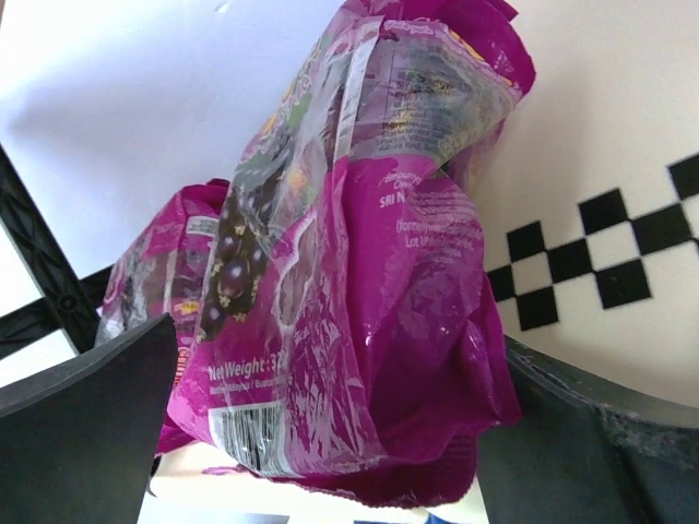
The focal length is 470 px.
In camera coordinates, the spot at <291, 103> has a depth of 0.150 m.
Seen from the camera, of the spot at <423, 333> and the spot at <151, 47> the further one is the spot at <151, 47>.
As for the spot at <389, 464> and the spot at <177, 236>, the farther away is the spot at <177, 236>.
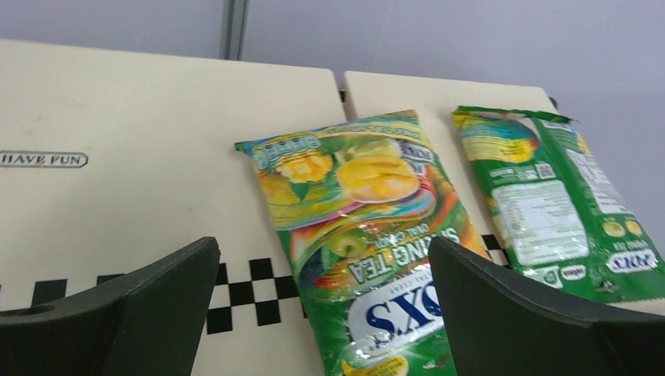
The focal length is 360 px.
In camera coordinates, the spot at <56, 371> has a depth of 0.059 m.
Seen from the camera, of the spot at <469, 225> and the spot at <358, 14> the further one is the spot at <358, 14>.
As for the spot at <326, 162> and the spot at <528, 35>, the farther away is the spot at <528, 35>.
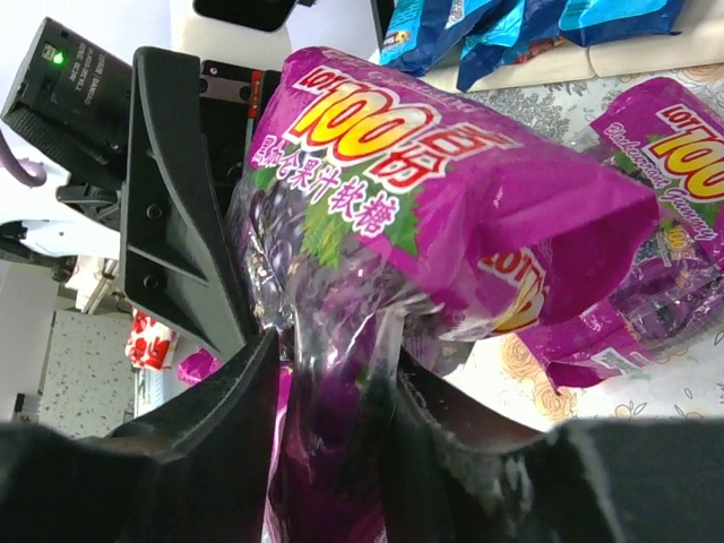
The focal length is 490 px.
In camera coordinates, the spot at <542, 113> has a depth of 0.429 m.
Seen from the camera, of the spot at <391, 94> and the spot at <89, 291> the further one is the spot at <89, 291>.
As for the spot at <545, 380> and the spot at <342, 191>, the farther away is the spot at <545, 380>.
